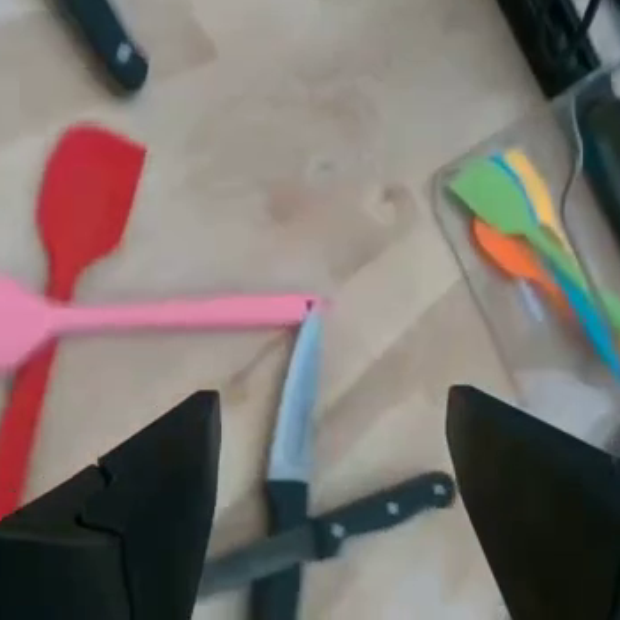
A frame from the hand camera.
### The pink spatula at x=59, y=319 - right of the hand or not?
no

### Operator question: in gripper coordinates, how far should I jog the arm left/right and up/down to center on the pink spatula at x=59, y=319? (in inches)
3.8 in left, 1.0 in down

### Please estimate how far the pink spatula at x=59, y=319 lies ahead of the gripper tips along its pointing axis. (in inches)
4.5 in

